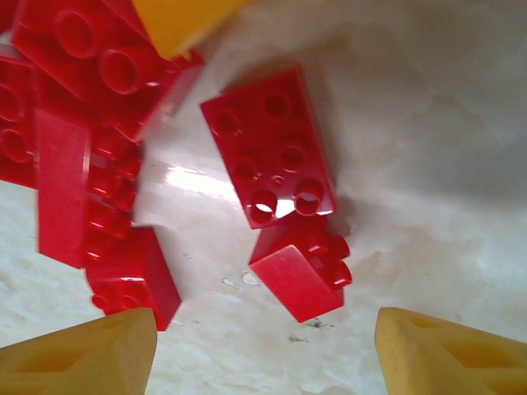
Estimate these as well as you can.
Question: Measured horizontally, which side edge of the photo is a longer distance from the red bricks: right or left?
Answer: right

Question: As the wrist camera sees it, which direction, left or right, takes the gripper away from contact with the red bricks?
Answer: right

